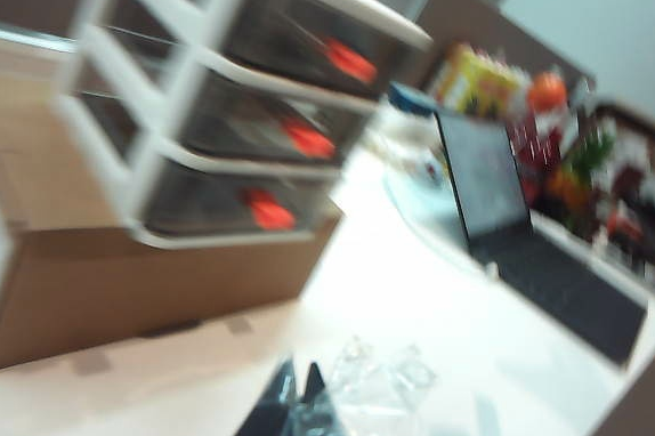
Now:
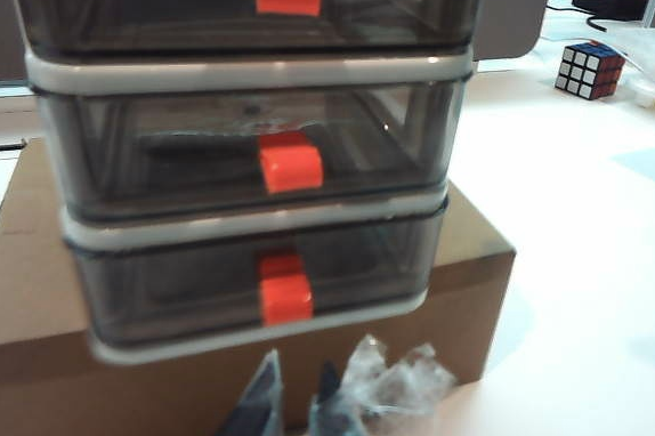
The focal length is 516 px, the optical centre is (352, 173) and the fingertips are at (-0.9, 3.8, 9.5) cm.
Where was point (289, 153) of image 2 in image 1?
[307, 134]
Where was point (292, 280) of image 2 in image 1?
[273, 207]
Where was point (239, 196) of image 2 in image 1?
[267, 154]
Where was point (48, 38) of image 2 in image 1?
[239, 51]
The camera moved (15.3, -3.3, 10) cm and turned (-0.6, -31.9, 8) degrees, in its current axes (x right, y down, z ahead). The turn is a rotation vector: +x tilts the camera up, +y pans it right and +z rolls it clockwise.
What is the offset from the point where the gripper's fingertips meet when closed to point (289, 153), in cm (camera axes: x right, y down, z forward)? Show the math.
Match in image 1: (307, 134)
Lens distortion: small
With the camera's turn undone = (307, 134) rotated by (0.6, 31.9, -8) degrees = (606, 109)
Parallax in x = 606 - 289 = 317 px
Pixels from centre = 606 - 352 = 254 px
Depth = (focal length · move right - pixels from centre · move ahead) / parallax = (516 · 15.3 - 254 · 10) / 317 = (7894.8 - 2540) / 317 = 5354.8 / 317 = 16.9 cm
Right of the camera = (x - centre x) · depth / focal length = (289 - 352) · 16.9 / 516 = -2.1 cm
Down from the camera = (y - centre y) · depth / focal length = (153 - 173) · 16.9 / 516 = -0.7 cm
From the fingertips = (right, down, depth) - fingertips = (-2.1, -0.7, 16.9) - (-0.9, 3.8, 9.5) = (-1.2, -4.5, 7.4) cm
Between the fingers? no
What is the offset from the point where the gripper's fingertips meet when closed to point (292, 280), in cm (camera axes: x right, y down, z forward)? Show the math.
Match in image 1: (273, 207)
Lens distortion: small
With the camera's turn undone = (273, 207) rotated by (0.6, 31.9, -8) degrees = (578, 194)
Parallax in x = 578 - 292 = 286 px
Pixels from centre = 578 - 352 = 226 px
Depth = (focal length · move right - pixels from centre · move ahead) / parallax = (516 · 15.3 - 226 · 10) / 286 = (7894.8 - 2260) / 286 = 5634.8 / 286 = 19.7 cm
Right of the camera = (x - centre x) · depth / focal length = (292 - 352) · 19.7 / 516 = -2.3 cm
Down from the camera = (y - centre y) · depth / focal length = (280 - 173) · 19.7 / 516 = 4.1 cm
From the fingertips = (right, down, depth) - fingertips = (-2.3, 4.1, 19.7) - (-0.9, 3.8, 9.5) = (-1.4, 0.3, 10.2) cm
Between the fingers? no
